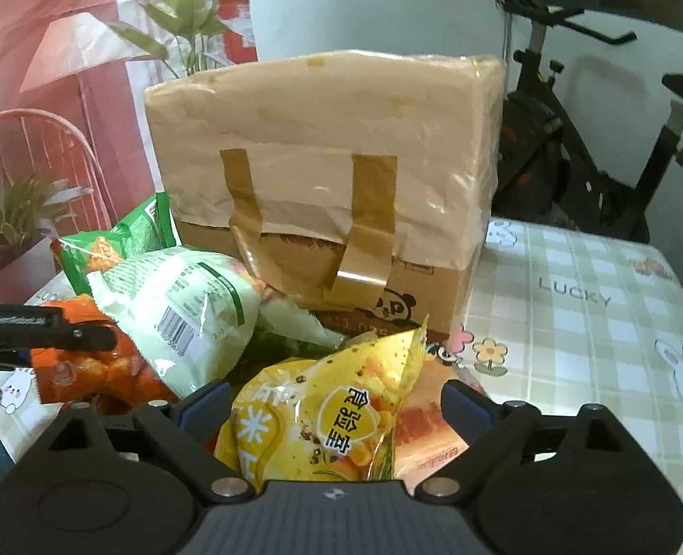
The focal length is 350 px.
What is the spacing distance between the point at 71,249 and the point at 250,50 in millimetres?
751

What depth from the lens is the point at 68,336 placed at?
17.0 centimetres

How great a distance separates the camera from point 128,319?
197 mm

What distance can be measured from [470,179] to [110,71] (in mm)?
666

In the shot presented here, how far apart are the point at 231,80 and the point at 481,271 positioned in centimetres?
30.4

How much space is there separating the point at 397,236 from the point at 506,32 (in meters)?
1.626

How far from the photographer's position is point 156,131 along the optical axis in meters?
0.275

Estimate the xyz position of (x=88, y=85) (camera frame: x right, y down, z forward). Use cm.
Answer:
(-44.5, -35.2, 45.5)

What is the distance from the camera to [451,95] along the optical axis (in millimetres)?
162

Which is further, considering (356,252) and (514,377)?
(514,377)

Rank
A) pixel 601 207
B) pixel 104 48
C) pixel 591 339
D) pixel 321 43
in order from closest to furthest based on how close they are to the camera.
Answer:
pixel 591 339, pixel 104 48, pixel 601 207, pixel 321 43

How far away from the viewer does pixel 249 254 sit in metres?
0.233

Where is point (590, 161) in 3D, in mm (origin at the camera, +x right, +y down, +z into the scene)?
(793, -381, 905)

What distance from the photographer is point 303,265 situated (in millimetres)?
282

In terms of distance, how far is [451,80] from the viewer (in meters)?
0.157

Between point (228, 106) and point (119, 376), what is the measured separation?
0.655 feet

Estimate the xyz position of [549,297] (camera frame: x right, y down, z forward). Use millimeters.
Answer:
(214, 18, 327)

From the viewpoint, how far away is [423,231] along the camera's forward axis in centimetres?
21.4

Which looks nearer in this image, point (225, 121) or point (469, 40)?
point (225, 121)

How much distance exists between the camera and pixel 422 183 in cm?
19.8

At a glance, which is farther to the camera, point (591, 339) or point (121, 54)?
point (121, 54)

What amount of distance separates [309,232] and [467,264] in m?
0.111

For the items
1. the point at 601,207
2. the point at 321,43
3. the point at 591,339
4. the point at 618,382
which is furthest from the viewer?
the point at 321,43
